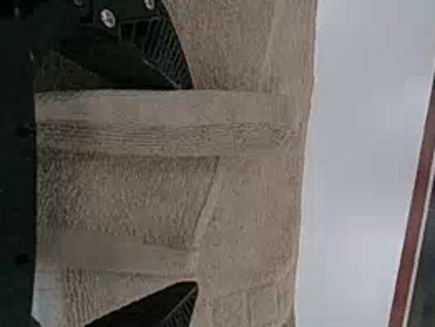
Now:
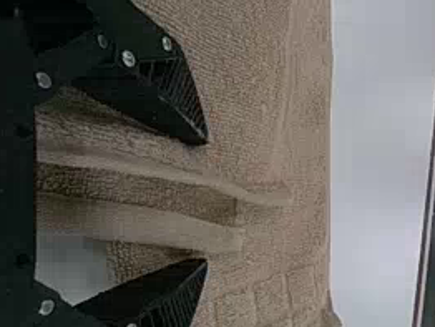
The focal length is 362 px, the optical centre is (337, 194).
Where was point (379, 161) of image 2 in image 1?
[362, 174]
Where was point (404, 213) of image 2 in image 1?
[385, 222]
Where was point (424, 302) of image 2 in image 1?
[412, 296]
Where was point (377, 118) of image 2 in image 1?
[363, 133]
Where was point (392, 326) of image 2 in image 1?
out of view
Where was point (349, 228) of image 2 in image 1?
[327, 238]
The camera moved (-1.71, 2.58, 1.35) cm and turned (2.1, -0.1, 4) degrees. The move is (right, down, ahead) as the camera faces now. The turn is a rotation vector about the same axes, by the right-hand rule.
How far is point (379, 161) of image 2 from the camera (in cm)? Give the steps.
Same point in image 1: (362, 174)
Lens distortion: small
With the camera's turn undone = (362, 174) rotated by (-2.1, 0.1, -4) degrees = (362, 186)
Shift in y = 186 − 161 = 25 px
Pixels from centre = 186 − 194 = -8 px
Depth = (focal length × move down − pixels from centre × move ahead) / shift = (362 × 2.58 − (-8) × 1.35) / 25 = (933.96 − (-10.8)) / 25 = 944.76 / 25 = 37.8 cm
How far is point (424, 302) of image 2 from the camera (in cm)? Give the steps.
Same point in image 1: (412, 296)
Lens distortion: small
With the camera's turn undone = (412, 296) rotated by (-2.1, 0.1, -4) degrees = (421, 305)
Shift in x = 421 − 424 = -3 px, too small to triangulate
Estimated depth ≈ 322.1 cm
